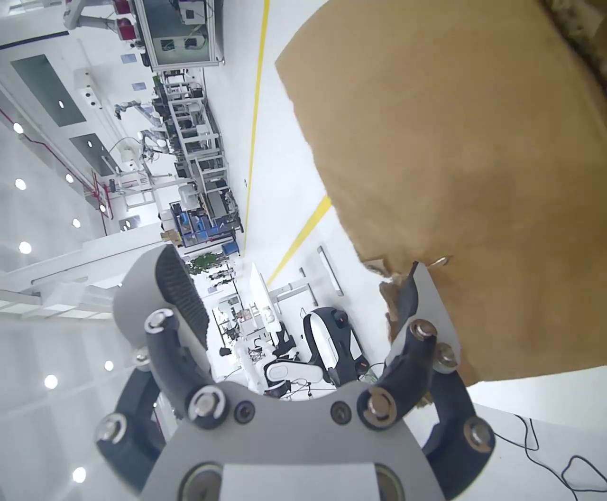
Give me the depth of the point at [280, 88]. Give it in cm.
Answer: 174.8
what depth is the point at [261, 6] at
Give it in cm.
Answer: 157.0
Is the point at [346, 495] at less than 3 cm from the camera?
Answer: No.
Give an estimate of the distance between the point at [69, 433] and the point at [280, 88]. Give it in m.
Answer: 5.796
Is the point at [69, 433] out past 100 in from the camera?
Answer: Yes.
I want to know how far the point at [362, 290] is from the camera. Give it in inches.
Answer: 66.7
